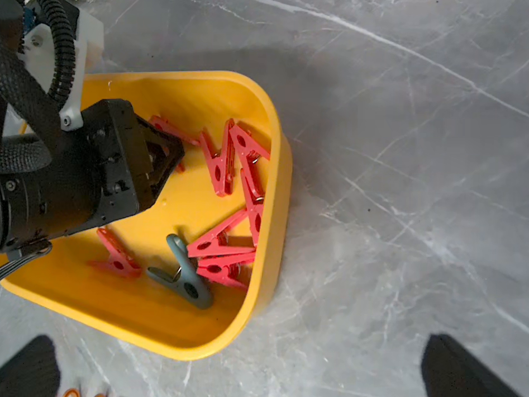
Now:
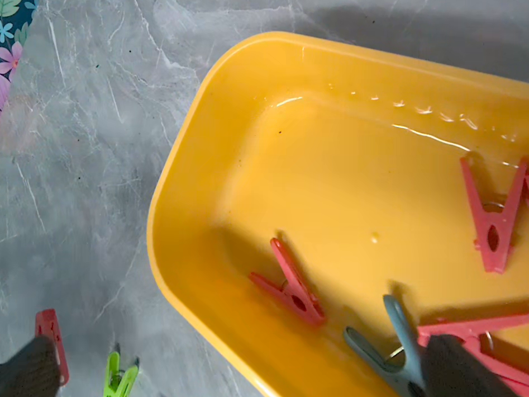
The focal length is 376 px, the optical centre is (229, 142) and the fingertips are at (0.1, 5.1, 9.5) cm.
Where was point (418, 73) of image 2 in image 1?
[169, 80]
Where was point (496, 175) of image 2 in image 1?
[215, 136]
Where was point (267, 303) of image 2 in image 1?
[102, 277]
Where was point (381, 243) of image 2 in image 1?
[168, 204]
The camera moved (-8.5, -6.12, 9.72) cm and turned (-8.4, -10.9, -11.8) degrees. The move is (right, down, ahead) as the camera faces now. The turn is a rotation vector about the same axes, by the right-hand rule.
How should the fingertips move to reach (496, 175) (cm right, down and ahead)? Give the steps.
Match in image 1: (215, 136)
Lens distortion: small
Corrected for the turn = (215, 136) rotated by (8.4, 10.9, 11.8) degrees = (294, 85)
Shift in x = 294 - 496 = -202 px
Pixels from centre = 294 - 229 = 65 px
Depth = (focal length * move right - pixels from centre * move ahead) / shift = (376 * (-8.5) - 65 * 9.72) / (-202) = (-3196 - 631.8) / (-202) = -3827.8 / (-202) = 18.9 cm
Right of the camera = (x - centre x) * depth / focal length = (496 - 229) * 18.9 / 376 = 13.4 cm
Down from the camera = (y - centre y) * depth / focal length = (175 - 142) * 18.9 / 376 = 1.7 cm
Offset = (right, down, depth) - fingertips = (13.4, 1.7, 18.9) - (0.1, 5.1, 9.5) = (13.3, -3.4, 9.4) cm
Between the fingers? no
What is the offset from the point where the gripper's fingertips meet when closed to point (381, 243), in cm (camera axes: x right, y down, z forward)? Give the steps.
Match in image 1: (168, 204)
Lens distortion: small
Corrected for the turn = (168, 204) rotated by (8.4, 10.9, 11.8) degrees = (235, 142)
Shift in x = 235 - 381 = -146 px
Pixels from centre = 235 - 229 = 6 px
Depth = (focal length * move right - pixels from centre * move ahead) / shift = (376 * (-8.5) - 6 * 9.72) / (-146) = (-3196 - 58.32) / (-146) = -3254.32 / (-146) = 22.3 cm
Right of the camera ~ 9.0 cm
Down from the camera ~ 5.6 cm
Offset = (right, down, depth) - fingertips = (9.0, 5.6, 22.3) - (0.1, 5.1, 9.5) = (8.9, 0.5, 12.8) cm
Between the fingers? no
